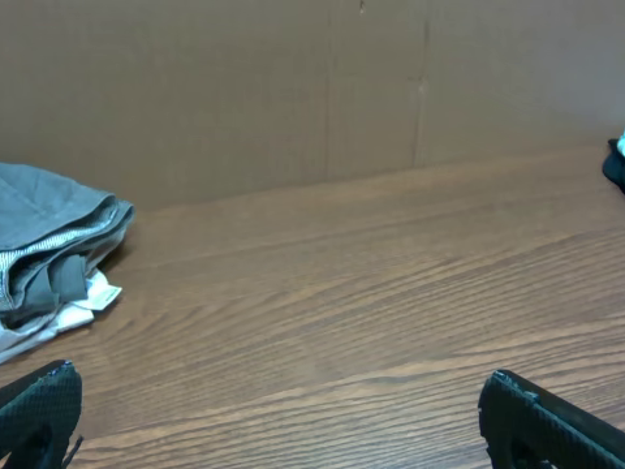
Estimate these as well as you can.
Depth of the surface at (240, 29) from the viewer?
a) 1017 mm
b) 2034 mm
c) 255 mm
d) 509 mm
d

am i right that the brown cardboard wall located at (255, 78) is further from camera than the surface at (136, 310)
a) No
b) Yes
b

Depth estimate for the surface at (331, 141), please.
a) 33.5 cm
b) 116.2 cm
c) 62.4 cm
c

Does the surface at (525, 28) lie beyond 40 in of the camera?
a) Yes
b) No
b

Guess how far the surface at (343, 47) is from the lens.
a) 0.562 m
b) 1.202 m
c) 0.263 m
a

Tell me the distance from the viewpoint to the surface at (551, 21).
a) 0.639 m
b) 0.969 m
a

